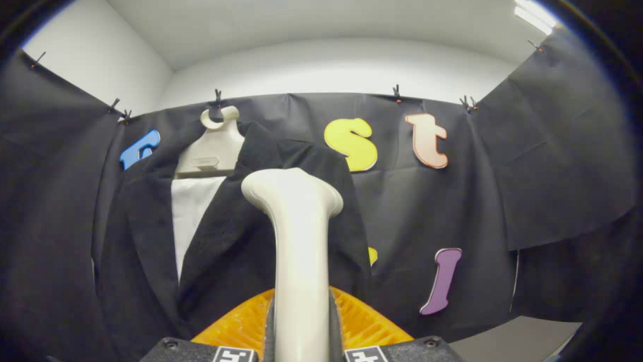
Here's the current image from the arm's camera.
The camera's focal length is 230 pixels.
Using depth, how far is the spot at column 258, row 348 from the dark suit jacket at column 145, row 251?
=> 23.2 cm.
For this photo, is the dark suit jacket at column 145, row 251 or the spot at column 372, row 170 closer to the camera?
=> The dark suit jacket at column 145, row 251.
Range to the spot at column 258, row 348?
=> 6.3 cm.
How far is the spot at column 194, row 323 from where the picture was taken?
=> 17.3 cm.
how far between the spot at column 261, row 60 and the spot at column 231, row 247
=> 186.0 cm.
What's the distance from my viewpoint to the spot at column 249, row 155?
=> 28.8 cm.
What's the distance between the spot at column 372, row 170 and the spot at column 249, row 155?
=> 57.0 cm.
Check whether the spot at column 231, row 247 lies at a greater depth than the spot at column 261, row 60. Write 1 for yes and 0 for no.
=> 0
